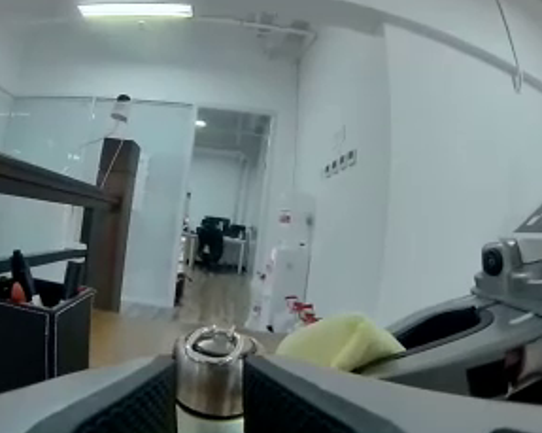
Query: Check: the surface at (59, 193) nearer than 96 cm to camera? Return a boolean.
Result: True
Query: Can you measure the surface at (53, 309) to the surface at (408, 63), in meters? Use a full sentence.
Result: The direct distance between the surface at (53, 309) and the surface at (408, 63) works out to 1.838 m.
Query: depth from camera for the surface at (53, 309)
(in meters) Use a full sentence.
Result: The estimated depth of the surface at (53, 309) from the camera is 0.169 m.
